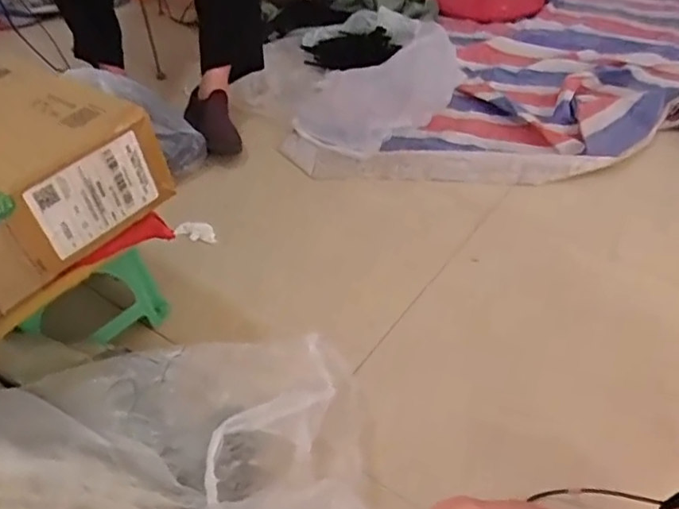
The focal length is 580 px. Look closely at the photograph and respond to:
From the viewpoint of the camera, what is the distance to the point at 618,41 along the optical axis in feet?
5.497

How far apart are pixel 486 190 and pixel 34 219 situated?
34.24 inches

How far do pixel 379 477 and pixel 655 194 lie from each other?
2.805ft

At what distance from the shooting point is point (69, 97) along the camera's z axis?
762 millimetres

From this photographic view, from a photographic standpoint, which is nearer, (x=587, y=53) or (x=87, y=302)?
(x=87, y=302)

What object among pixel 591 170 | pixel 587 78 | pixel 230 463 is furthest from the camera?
pixel 587 78

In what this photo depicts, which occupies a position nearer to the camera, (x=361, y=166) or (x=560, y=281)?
(x=560, y=281)

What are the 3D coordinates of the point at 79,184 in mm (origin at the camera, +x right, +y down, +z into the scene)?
(-314, -84, 698)

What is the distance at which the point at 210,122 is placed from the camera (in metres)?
1.309

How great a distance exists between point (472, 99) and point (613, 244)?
57.7 cm

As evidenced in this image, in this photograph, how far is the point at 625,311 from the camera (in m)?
1.013

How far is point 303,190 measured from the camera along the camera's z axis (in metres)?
1.259

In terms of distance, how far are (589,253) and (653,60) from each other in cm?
83.7

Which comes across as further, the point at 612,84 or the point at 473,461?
the point at 612,84

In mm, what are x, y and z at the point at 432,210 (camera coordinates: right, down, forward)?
(189, -90, 1170)

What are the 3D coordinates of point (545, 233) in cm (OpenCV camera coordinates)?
(39.1, -3.9, 109.7)

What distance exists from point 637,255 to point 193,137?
36.17 inches

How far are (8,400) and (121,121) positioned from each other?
36.2cm

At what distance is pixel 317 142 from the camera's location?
4.392ft

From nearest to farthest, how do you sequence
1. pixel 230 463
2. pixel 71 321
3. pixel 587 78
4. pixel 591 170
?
pixel 230 463, pixel 71 321, pixel 591 170, pixel 587 78

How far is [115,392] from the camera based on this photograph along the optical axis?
73.4 cm

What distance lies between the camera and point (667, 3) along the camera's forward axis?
1.869 meters

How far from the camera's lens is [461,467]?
0.759 metres
